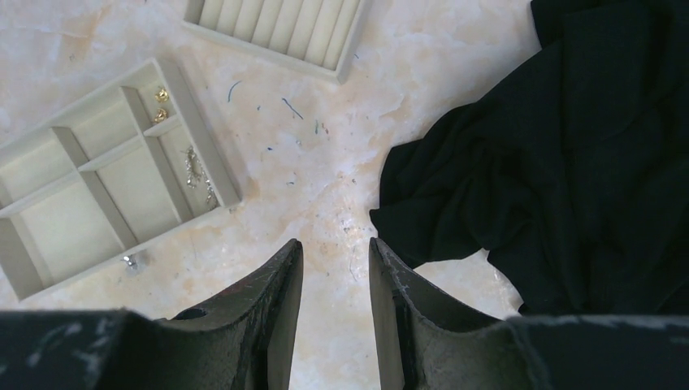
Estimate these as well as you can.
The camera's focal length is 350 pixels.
Prompt: Turned upside down, would this picture show the gold earring seen at <161, 117> on the gripper's left?
Response: no

Prompt: Where should a highlight box go to cover the shallow square beige tray seen at <97, 194>, left or right?
Response: left

Prompt: If the shallow square beige tray seen at <97, 194> were pushed a little toward the right edge of the frame, would it get farther from the centre?
Response: no

